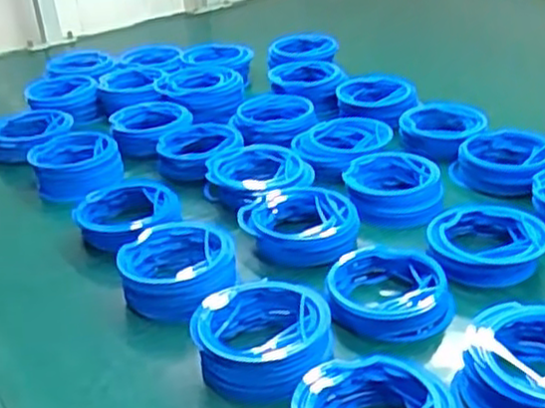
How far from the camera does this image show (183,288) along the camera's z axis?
615 mm

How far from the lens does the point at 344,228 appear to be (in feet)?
2.228

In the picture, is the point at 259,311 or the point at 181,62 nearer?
the point at 259,311

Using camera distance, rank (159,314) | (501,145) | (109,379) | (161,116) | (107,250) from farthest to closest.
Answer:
1. (161,116)
2. (501,145)
3. (107,250)
4. (159,314)
5. (109,379)

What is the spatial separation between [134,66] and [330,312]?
22.91 inches

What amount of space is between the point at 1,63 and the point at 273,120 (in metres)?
0.603

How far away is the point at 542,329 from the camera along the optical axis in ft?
1.783

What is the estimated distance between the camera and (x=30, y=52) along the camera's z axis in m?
1.289

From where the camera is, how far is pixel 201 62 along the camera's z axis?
1.068m

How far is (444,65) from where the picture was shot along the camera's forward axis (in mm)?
1757

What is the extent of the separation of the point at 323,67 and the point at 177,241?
443 mm

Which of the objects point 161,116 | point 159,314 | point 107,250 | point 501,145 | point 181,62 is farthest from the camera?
point 181,62

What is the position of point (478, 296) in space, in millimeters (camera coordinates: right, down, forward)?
(179, 80, 641)

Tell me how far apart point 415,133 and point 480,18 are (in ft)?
3.155

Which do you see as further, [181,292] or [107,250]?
[107,250]

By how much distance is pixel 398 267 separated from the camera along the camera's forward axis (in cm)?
64.9

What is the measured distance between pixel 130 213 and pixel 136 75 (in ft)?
1.039

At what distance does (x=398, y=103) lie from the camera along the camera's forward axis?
94.6 cm

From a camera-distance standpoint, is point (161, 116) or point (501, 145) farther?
point (161, 116)

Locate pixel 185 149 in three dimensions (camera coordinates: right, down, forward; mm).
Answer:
(-100, -63, 871)

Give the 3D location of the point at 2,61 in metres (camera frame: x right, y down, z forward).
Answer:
(-0.447, -0.237, 1.259)

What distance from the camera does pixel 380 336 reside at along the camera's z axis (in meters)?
0.571

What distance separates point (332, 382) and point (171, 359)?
0.141 metres
